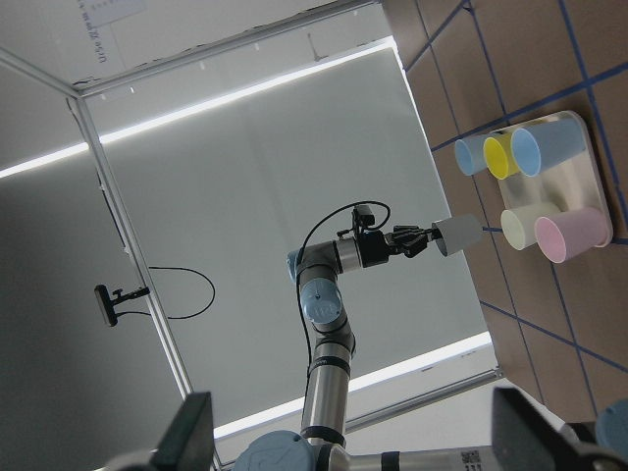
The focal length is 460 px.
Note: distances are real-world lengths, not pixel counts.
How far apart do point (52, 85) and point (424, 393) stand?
137.8 centimetres

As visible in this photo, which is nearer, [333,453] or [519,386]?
[333,453]

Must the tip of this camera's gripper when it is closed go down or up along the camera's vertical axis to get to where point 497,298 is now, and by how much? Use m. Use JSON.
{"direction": "down", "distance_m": 0.114}

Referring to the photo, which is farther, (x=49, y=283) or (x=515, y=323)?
(x=49, y=283)

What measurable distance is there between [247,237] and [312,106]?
79.3 cm

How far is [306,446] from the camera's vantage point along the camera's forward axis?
1.846 feet

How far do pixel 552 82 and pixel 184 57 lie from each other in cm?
101.1

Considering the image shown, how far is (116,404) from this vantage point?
252.8 cm

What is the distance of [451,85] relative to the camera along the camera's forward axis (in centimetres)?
105.9

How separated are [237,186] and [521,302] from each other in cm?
170.6

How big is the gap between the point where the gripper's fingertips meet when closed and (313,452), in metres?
0.448

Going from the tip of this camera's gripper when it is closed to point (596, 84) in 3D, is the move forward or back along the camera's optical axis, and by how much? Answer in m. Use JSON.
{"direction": "forward", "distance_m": 0.462}

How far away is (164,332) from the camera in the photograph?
138.3 centimetres

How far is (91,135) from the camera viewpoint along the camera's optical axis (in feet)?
4.307

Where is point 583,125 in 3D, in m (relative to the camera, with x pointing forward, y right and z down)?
(0.665, 0.391, -0.162)

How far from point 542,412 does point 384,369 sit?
1.167 metres

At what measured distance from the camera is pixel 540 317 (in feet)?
3.358

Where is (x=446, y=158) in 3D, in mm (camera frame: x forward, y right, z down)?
(1240, 355, -209)

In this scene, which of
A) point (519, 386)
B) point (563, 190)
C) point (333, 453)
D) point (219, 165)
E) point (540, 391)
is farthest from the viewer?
point (219, 165)

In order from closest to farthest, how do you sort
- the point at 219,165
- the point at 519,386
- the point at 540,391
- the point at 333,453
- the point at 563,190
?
the point at 333,453 < the point at 563,190 < the point at 540,391 < the point at 519,386 < the point at 219,165

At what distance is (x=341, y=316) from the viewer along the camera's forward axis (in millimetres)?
881

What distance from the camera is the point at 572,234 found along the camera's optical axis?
67.8 centimetres

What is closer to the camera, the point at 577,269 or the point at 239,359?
the point at 577,269

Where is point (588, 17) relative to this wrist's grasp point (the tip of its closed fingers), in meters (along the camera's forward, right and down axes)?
(0.431, 0.344, -0.343)

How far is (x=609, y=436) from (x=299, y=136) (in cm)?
216.7

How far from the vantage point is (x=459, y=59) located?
0.978 meters

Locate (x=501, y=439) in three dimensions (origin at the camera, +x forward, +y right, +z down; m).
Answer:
(0.141, 0.057, 0.063)
